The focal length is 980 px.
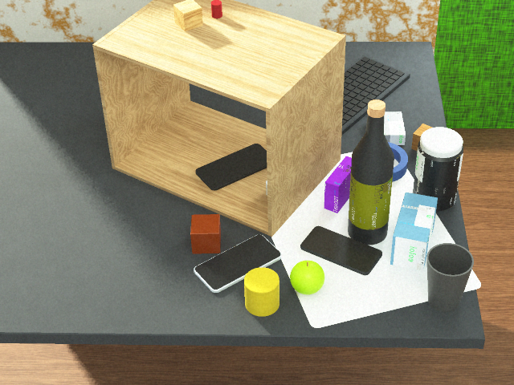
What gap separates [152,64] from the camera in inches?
69.80

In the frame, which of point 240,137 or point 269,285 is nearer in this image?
point 269,285

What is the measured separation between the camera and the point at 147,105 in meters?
2.044

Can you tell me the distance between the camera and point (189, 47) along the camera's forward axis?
1.812 meters

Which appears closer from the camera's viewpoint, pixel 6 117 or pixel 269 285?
pixel 269 285

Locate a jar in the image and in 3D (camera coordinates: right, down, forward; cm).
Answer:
(438, 165), at (34.0, -5.0, 182.4)

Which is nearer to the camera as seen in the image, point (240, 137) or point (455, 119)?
point (240, 137)

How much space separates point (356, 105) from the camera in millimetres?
2150

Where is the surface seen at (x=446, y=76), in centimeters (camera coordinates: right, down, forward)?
(67.1, -41.0, 344.5)

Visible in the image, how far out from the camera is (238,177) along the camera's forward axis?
1.973 metres

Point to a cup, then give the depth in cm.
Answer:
(447,285), 165.7 cm

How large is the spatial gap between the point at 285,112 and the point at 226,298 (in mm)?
349

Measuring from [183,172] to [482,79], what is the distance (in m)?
1.765

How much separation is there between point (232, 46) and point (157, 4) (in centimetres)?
21.8

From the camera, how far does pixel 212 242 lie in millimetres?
1816

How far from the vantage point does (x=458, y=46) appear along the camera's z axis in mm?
3359

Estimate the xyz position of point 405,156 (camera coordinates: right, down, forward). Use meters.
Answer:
(0.305, -0.073, 1.998)

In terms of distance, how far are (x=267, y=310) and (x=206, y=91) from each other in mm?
694

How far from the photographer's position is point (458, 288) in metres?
1.666
